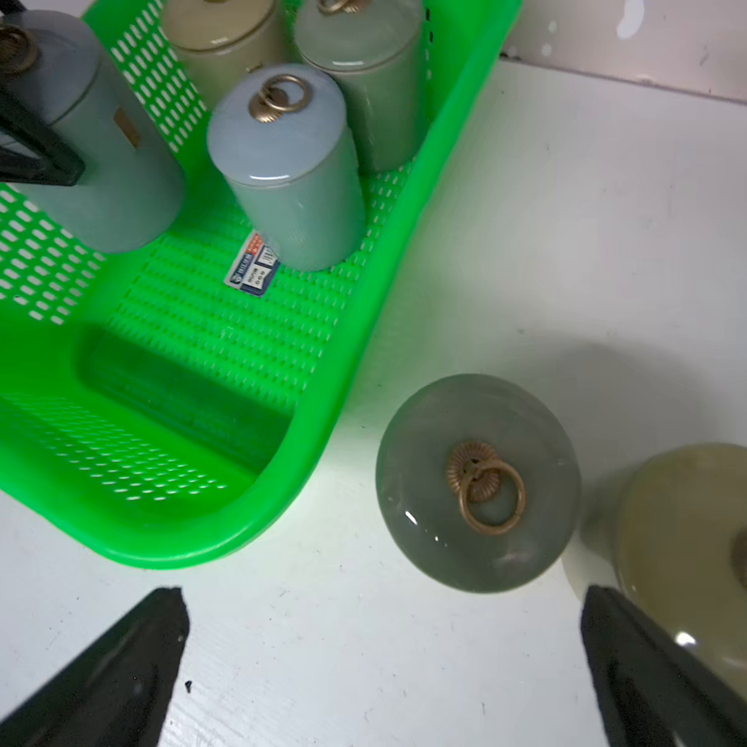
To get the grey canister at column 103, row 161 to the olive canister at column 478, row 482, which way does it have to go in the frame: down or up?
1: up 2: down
2: down
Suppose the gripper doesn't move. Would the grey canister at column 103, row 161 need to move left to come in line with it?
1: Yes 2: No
2: No
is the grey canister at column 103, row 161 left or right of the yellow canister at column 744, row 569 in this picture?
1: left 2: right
1: left
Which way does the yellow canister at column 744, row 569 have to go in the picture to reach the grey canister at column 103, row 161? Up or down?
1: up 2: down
1: up
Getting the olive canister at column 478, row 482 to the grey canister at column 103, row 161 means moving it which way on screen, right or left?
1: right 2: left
2: left
